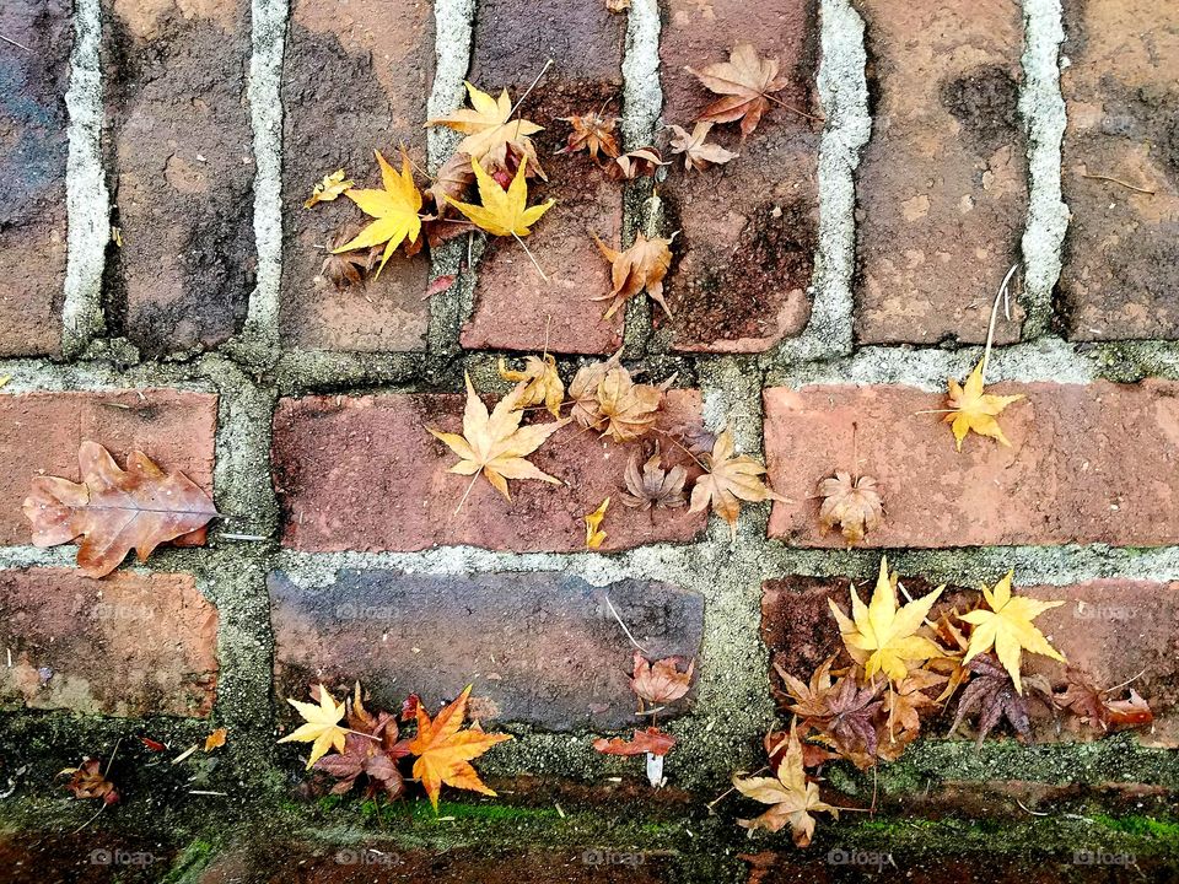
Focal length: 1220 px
(1) Give me a length estimate for the red brick located at (418, 494).
A: 22 inches
B: 13 inches
C: 8 inches
D: 5 inches
Solution: C
(2) Depth estimate for the yellow maple leaf located at (498, 441), please.
A: 13 inches
B: 22 inches
Solution: B
(3) Length of the weathered brick located at (483, 641)?
A: 8 inches
B: 14 inches
Solution: A
(4) What's the depth to the weathered brick located at (483, 641)?
A: 7 inches
B: 12 inches
C: 22 inches
Solution: C
